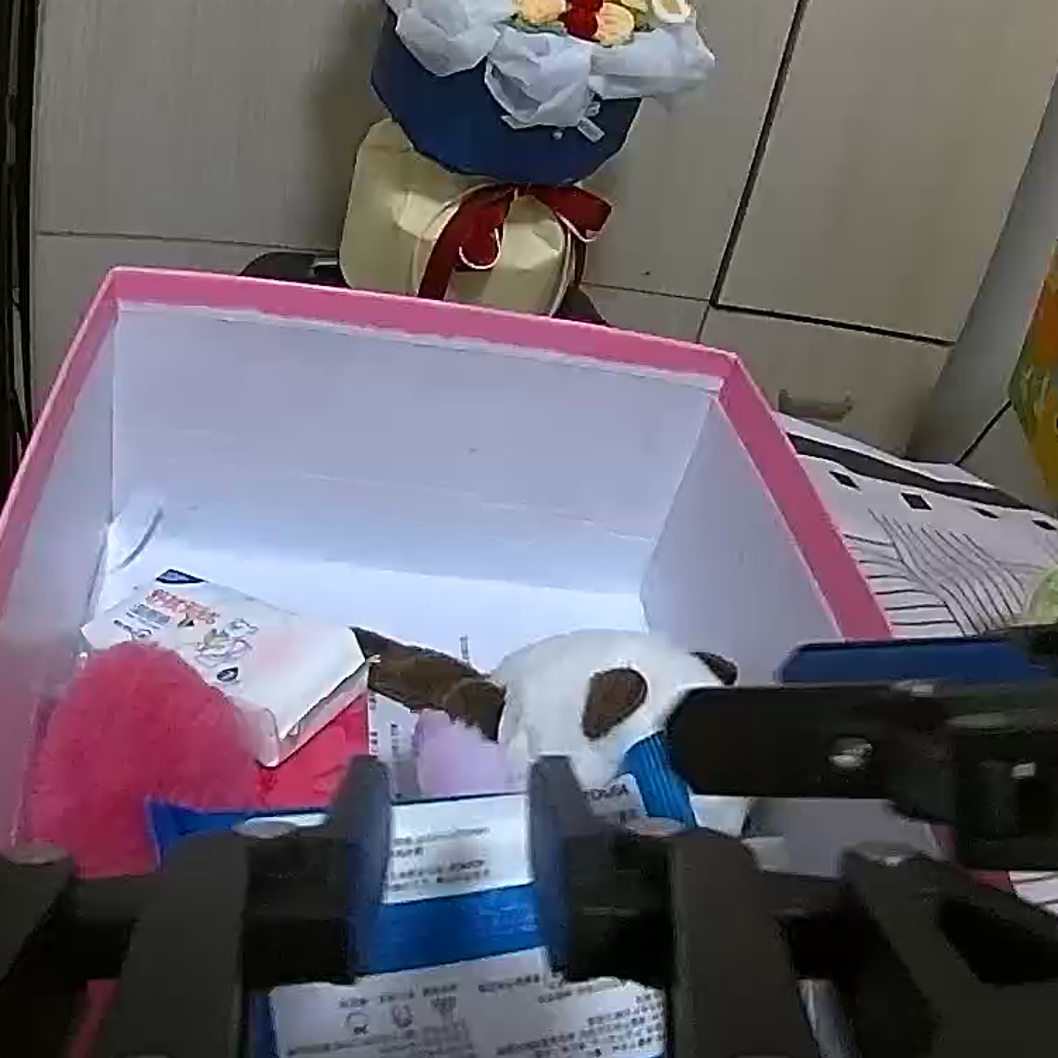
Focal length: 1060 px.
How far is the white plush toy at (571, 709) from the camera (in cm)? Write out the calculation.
Actual span: about 5.0 cm
Edges: (515, 755), (658, 638)
Span in pixels = sqrt((658 - 515)^2 + (755 - 638)^2) = 185 px
Depth = focal length * actual span / span in pixels = 1060 * 5.0 / 185 = 28.6 cm
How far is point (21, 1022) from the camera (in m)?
0.072
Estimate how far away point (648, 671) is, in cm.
26.7
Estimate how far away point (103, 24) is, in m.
0.839
